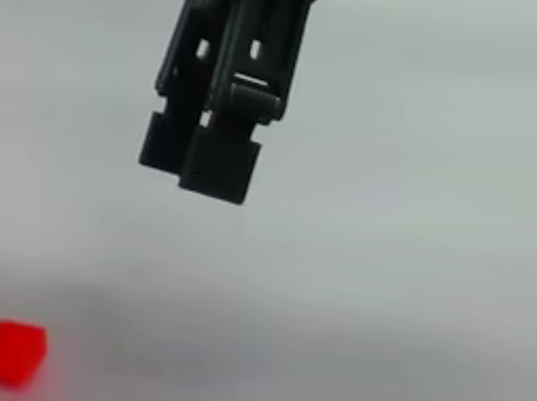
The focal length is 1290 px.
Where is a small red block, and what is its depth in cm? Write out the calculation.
Position in the image: (9, 357)
Edge pixels: (5, 384), (17, 324)
Size in the image = √((17 - 5)² + (384 - 324)²) = 61 px
Real size ≈ 1.8 cm
Depth = focal length × real size / size in the image = 1290 × 1.8 / 61 = 38.1 cm
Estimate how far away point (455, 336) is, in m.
0.410
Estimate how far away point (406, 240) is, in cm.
46.0
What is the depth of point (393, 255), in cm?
45.1
